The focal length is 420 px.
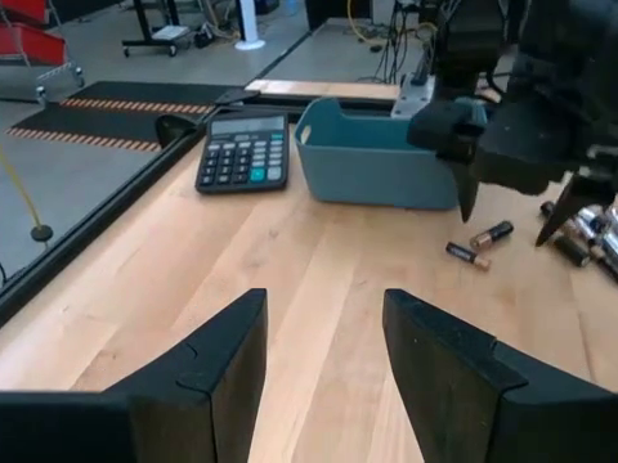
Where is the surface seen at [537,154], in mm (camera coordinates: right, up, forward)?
(146, 49, 271)

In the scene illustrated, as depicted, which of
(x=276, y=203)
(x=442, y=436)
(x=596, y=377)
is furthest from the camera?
(x=276, y=203)

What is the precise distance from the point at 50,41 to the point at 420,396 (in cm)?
434.6

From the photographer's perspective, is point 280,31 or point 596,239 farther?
point 280,31

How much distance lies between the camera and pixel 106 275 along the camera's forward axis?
0.428 m

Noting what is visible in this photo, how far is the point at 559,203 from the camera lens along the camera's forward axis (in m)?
0.334

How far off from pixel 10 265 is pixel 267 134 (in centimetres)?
182.2

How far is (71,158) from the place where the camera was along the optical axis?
260.7 cm

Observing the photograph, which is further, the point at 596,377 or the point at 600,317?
the point at 600,317

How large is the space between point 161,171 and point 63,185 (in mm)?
2152

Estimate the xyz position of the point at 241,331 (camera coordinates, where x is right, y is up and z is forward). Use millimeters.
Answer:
(-13, -19, 78)

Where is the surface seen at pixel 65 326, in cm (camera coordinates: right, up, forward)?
(-22.8, -8.8, 37.7)

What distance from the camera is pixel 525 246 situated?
0.417 metres

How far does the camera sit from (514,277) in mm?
388

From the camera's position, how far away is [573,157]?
279 mm

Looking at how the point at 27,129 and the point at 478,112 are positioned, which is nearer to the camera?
the point at 478,112

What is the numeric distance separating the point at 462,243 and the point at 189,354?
399 millimetres

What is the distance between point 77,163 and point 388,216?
2619 millimetres

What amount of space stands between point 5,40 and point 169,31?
1.728 m

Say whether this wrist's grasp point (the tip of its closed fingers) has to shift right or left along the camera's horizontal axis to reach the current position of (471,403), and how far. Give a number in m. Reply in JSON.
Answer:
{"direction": "right", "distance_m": 0.020}

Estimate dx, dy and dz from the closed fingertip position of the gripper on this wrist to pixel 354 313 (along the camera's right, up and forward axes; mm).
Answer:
(33, -52, 258)

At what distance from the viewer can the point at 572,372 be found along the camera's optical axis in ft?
1.017

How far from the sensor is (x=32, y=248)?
1.917m

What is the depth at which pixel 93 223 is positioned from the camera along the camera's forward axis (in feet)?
1.568

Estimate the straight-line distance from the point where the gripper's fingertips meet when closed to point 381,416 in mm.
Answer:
218

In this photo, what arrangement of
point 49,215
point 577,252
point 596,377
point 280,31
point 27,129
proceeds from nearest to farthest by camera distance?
point 596,377
point 577,252
point 49,215
point 27,129
point 280,31

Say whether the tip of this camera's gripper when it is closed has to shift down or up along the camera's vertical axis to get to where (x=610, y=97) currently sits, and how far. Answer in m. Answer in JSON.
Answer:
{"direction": "up", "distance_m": 0.088}
